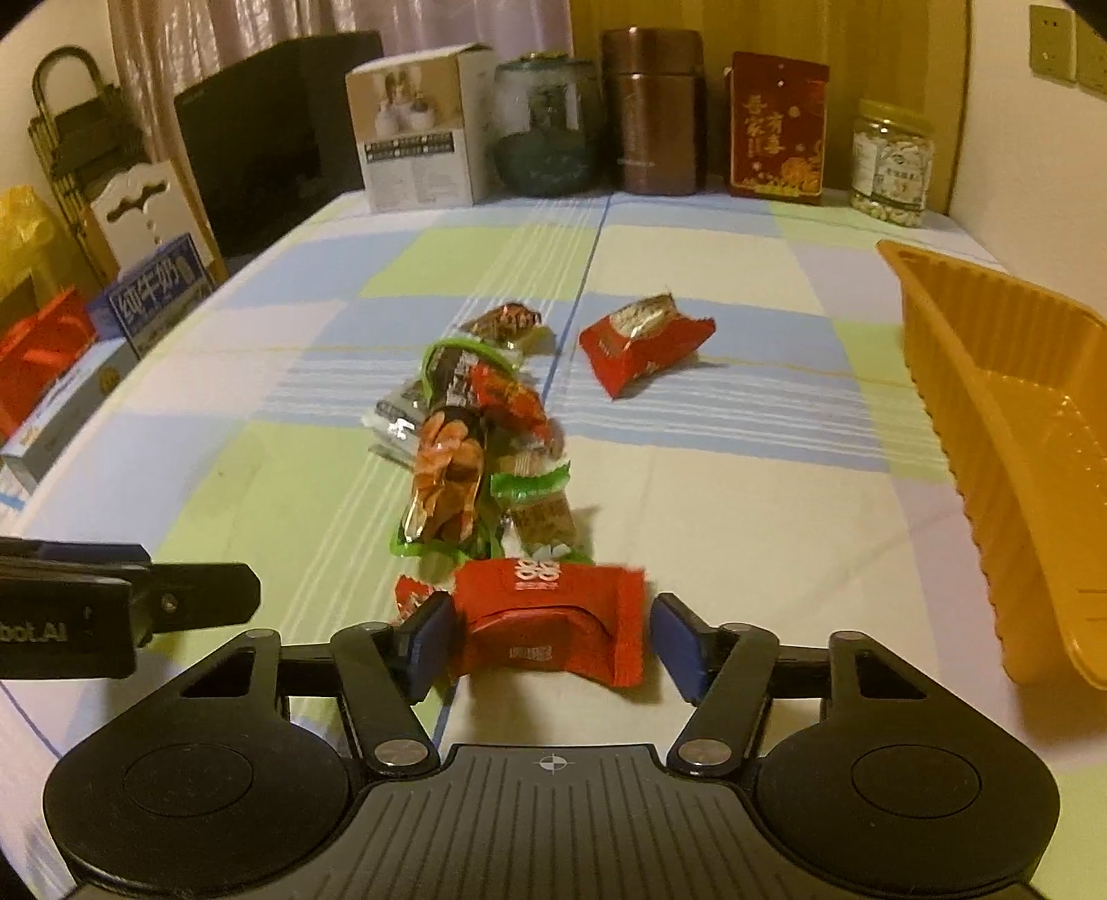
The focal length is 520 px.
Prompt: If both were the same real size, which would look bigger in the photo: the red foil packet at <641, 343> or the red snack packet at <551, 624>?
Response: the red snack packet

Prompt: When handing tools across in bottom-to-top image order, which of the red foil packet at <641, 343> or the red snack packet at <551, 624> passes over last?
Response: the red foil packet

